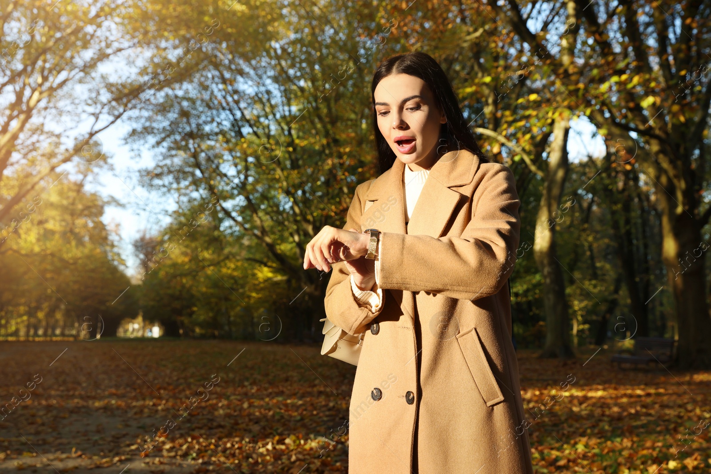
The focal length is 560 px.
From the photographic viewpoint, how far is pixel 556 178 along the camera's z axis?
14.5 meters

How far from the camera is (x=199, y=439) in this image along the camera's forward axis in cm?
741

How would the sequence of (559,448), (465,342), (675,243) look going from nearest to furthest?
(465,342)
(559,448)
(675,243)

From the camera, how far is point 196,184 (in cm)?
1662

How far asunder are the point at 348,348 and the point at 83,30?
599 inches

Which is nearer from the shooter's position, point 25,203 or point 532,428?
point 532,428

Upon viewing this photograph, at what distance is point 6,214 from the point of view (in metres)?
15.6

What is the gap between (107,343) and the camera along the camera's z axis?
119 feet

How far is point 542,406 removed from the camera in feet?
29.7

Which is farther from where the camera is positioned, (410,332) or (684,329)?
(684,329)

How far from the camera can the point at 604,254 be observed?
1394 inches

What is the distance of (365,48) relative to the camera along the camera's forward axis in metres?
12.9

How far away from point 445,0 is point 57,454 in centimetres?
1101

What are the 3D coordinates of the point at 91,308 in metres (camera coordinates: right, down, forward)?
(-21.02, 5.70, 44.25)

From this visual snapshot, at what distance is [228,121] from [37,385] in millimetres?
8725

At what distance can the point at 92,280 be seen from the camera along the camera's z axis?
133 feet

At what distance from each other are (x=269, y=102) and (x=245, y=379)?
7520mm

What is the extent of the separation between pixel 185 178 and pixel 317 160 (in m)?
4.21

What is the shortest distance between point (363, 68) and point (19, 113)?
9.18 m

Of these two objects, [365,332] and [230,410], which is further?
[230,410]

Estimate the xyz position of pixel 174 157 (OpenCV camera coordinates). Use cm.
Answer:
(-545, -241, 1675)

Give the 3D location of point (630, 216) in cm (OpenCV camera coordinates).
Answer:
(1204, -90, 2433)

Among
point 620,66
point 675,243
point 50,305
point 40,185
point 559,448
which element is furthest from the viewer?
point 50,305
